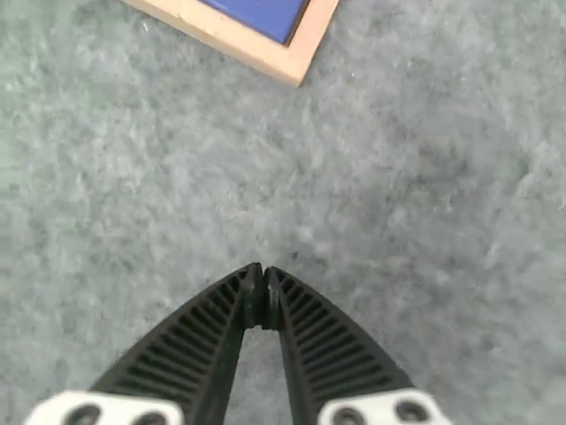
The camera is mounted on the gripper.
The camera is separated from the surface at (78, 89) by 14.5 centimetres.
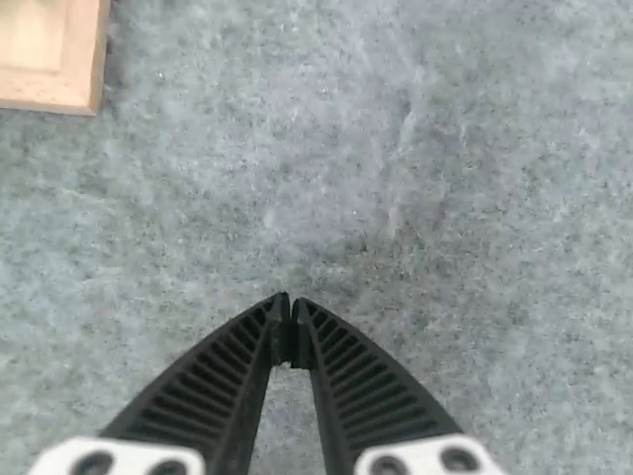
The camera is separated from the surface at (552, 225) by 17.4 centimetres.
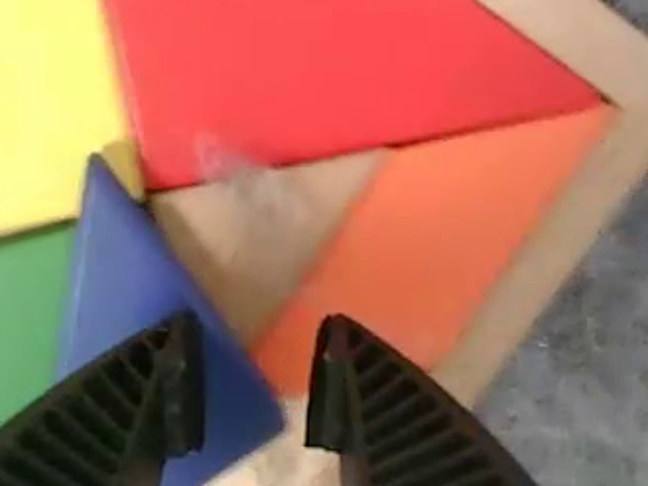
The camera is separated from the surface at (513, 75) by 13.3 centimetres.
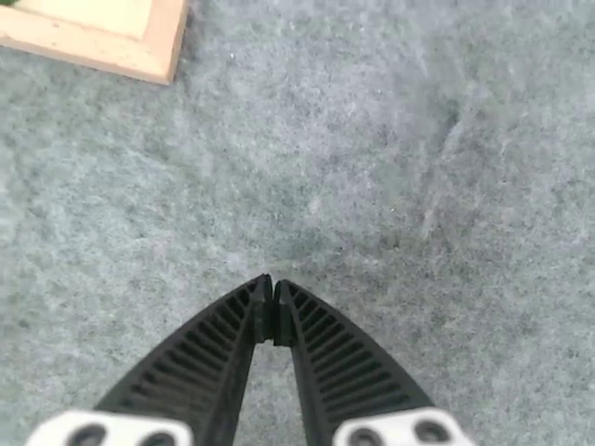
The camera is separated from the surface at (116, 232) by 14.5 centimetres.
